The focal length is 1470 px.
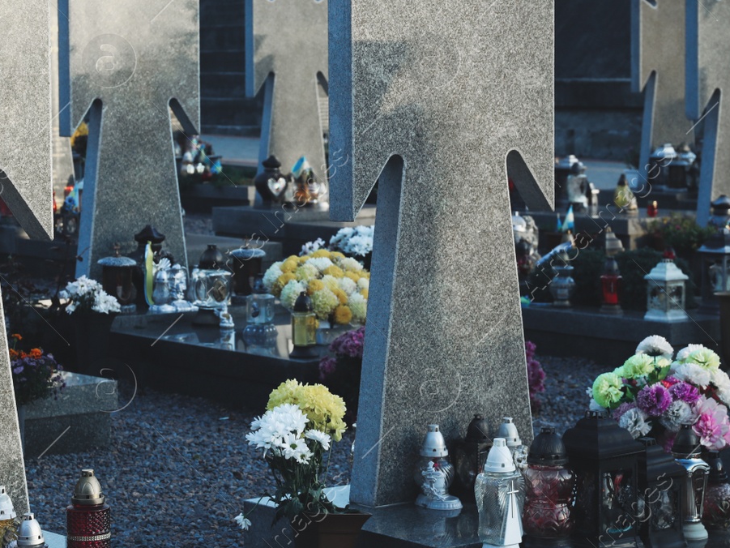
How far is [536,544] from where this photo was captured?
206 inches

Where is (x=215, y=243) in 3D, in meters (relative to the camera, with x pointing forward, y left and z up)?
(13.95, 1.42, 0.29)

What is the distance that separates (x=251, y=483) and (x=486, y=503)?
2.57 meters

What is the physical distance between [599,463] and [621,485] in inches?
5.1

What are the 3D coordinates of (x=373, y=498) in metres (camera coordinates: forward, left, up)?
(5.69, -0.03, -0.86)

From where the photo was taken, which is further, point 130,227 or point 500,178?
point 130,227

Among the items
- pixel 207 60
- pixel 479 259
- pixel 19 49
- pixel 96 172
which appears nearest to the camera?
pixel 19 49

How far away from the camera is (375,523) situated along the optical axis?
18.0ft

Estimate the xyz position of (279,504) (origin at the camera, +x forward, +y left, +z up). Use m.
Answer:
(5.16, 0.30, -0.81)

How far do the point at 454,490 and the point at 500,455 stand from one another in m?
0.71

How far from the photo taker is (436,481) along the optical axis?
18.7 ft

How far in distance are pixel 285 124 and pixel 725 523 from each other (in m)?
9.76

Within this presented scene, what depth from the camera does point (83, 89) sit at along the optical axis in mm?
10646

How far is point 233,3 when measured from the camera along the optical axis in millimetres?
30026

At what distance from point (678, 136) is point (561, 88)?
8.52 m

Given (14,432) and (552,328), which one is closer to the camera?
(14,432)

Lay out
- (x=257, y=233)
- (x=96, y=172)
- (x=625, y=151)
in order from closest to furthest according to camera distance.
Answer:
1. (x=96, y=172)
2. (x=257, y=233)
3. (x=625, y=151)

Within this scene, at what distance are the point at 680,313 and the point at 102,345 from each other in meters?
3.91

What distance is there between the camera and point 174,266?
10.7 m

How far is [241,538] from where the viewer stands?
21.3 ft

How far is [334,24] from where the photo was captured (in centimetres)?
548

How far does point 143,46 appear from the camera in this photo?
10972 mm

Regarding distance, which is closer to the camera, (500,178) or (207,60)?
(500,178)
